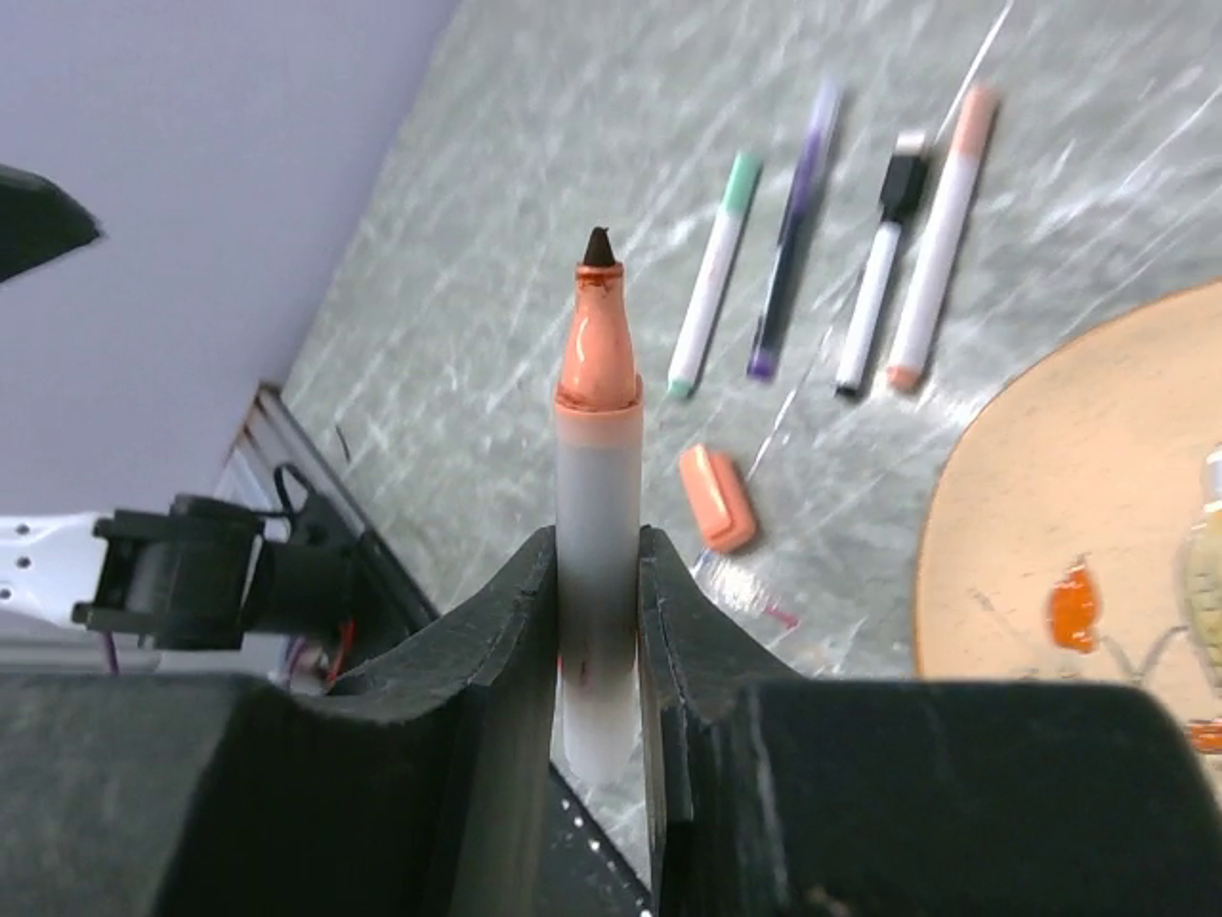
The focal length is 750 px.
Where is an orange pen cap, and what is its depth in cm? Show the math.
Location: (715, 488)
Edge pixels: (700, 446), (735, 547)
Size in pixels = √((735 - 700)² + (547 - 446)²) = 107 px
Real size ≈ 4.6 cm
Distance from the camera = focal length × real size / size in pixels = 750 × 4.6 / 107 = 32.2 cm
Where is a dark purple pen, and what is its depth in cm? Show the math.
Location: (812, 163)
Edge pixels: (757, 379), (833, 81)
Size in pixels = √((833 - 757)² + (379 - 81)²) = 308 px
Real size ≈ 14.1 cm
Distance from the camera = focal length × real size / size in pixels = 750 × 14.1 / 308 = 34.3 cm
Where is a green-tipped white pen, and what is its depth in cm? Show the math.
Location: (745, 176)
Edge pixels: (676, 397), (750, 156)
Size in pixels = √((750 - 676)² + (397 - 156)²) = 252 px
Real size ≈ 12.4 cm
Distance from the camera = focal length × real size / size in pixels = 750 × 12.4 / 252 = 36.9 cm
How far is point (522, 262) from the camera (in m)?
0.486
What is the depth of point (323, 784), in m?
0.041
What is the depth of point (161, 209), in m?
0.610
